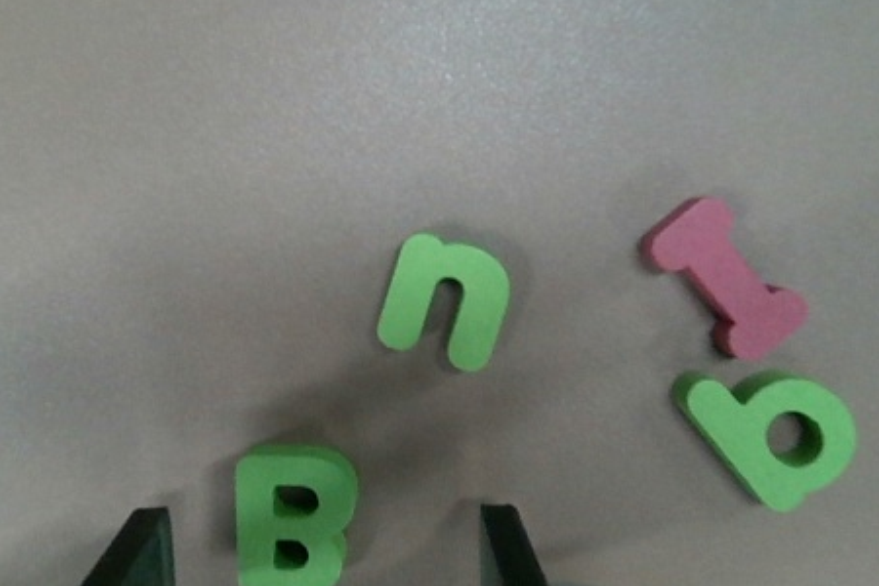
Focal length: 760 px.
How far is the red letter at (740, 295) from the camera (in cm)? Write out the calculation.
Physical size ≈ 3.3 cm
Edge pixels: (671, 215), (780, 342)
Size in pixels = √((780 − 671)² + (342 − 215)²) = 167 px
Distance = focal length × physical size ÷ size in pixels = 760 × 3.3 ÷ 167 = 15.0 cm
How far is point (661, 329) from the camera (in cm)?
15.4
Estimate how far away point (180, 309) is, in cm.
15.8
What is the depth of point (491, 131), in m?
0.151
